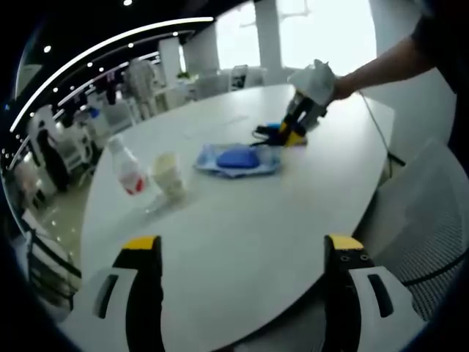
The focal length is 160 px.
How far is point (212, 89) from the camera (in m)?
1.786
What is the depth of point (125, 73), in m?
1.620
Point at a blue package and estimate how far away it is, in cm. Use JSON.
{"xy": [239, 157], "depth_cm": 39.4}
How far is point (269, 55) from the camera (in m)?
2.396
